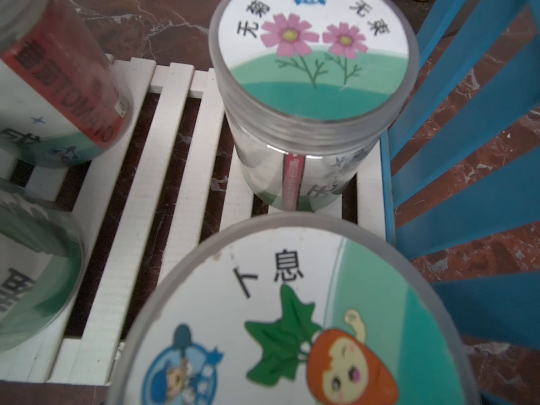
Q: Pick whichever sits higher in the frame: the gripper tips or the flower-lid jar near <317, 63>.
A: the flower-lid jar near <317, 63>
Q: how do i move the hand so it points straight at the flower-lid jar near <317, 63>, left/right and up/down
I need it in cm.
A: 0.8 cm to the right, 9.4 cm up
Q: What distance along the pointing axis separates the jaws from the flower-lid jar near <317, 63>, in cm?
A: 3.9 cm
